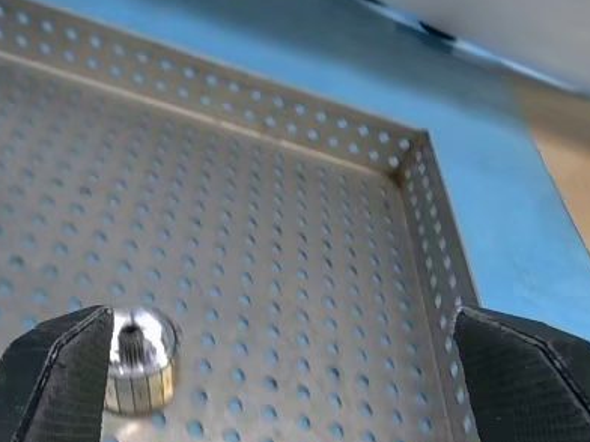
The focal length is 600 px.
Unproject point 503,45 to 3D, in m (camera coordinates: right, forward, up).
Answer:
(0.231, 0.716, 0.196)

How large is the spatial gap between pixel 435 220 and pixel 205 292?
0.161 metres

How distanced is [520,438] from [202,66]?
33.8cm

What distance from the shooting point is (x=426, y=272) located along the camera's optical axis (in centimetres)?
36.0

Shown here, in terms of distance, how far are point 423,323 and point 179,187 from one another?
6.18 inches

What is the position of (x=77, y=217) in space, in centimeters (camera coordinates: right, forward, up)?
(-10.9, 28.8, 0.2)

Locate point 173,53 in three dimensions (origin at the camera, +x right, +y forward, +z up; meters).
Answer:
(-0.077, 0.376, 0.106)

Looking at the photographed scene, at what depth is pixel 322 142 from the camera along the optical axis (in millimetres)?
421

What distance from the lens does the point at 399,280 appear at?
14.00 inches

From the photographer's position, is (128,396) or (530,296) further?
(530,296)

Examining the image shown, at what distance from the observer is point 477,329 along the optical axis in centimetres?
10.0

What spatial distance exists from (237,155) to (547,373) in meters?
0.322

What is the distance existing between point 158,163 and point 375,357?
16.7 centimetres

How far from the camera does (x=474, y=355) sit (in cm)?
10.0

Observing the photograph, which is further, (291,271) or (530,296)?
(530,296)

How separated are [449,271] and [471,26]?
1.478ft

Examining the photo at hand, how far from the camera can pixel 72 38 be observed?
0.366 m

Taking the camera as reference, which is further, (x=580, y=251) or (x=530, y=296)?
(x=580, y=251)

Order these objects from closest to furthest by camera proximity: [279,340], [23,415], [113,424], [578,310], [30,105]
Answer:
1. [23,415]
2. [113,424]
3. [279,340]
4. [30,105]
5. [578,310]

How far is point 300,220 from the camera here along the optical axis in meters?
0.363

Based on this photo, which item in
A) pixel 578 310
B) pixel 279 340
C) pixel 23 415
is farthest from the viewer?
pixel 578 310

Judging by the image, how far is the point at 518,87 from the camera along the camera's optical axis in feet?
2.271

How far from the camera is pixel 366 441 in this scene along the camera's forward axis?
0.260 meters
